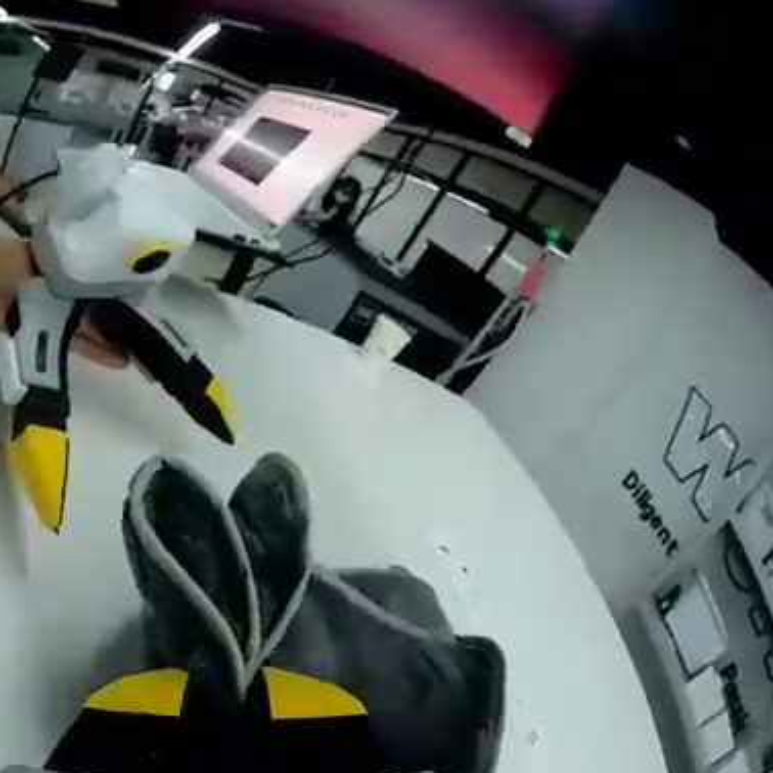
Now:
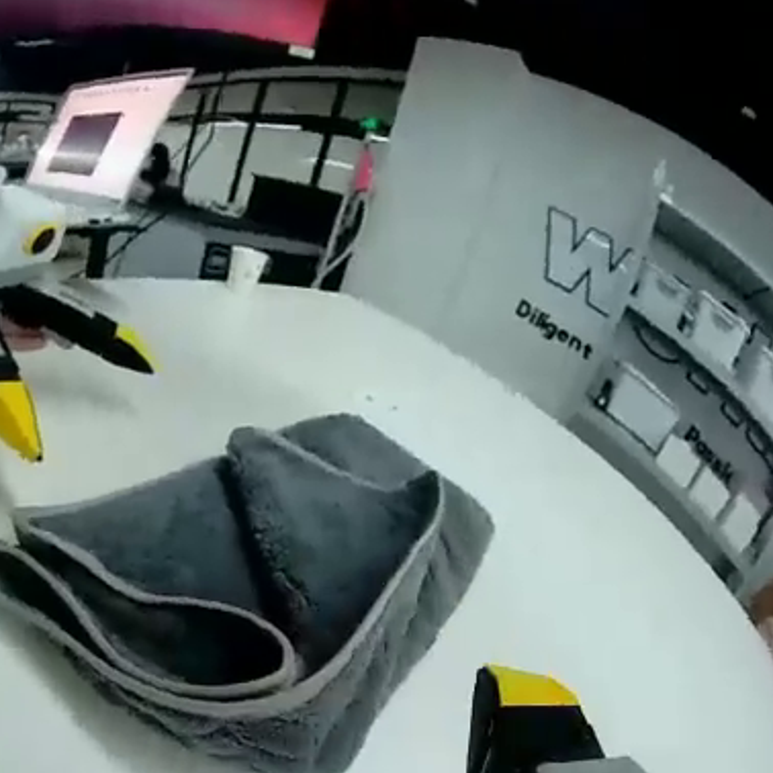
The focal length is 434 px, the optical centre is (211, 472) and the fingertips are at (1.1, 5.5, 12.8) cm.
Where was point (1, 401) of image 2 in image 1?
[31, 451]
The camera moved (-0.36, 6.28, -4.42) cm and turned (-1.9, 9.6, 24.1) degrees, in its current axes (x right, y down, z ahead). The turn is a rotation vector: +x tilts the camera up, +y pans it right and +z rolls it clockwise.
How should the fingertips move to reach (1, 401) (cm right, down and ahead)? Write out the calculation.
Match in image 1: (31, 451)
Lens distortion: too large to triangulate
Depth by eye ≈ 22.3 cm
Right of the camera ≈ -11.9 cm
Down from the camera ≈ -4.0 cm
From the fingertips = (right, down, depth) - fingertips = (-11.9, -4.0, 22.3) - (1.1, 5.5, 12.8) = (-13.0, -9.5, 9.5) cm
Between the fingers? no
